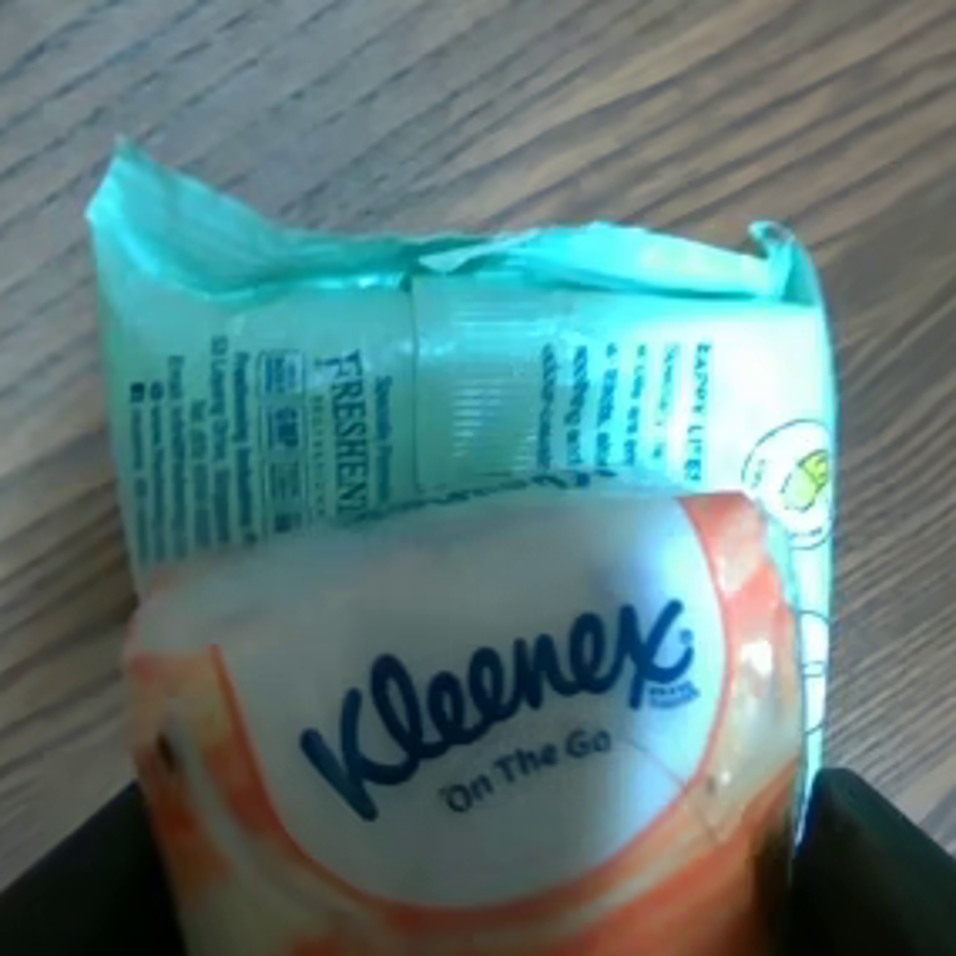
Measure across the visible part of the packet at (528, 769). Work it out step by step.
Actual size ≈ 4.9 cm
Opposite edges: (139, 769), (796, 769)
Size in pixels = 796 − 139 = 657 px
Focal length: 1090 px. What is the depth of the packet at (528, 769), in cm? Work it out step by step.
Depth = focal length × actual size / size in pixels = 1090 × 4.9 / 657 = 8.1 cm
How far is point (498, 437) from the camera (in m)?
0.097
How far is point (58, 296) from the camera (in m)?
0.196
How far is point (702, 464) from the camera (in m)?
0.101
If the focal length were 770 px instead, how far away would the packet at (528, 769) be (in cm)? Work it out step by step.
Depth = focal length × actual size / size in pixels = 770 × 4.9 / 657 = 5.7 cm
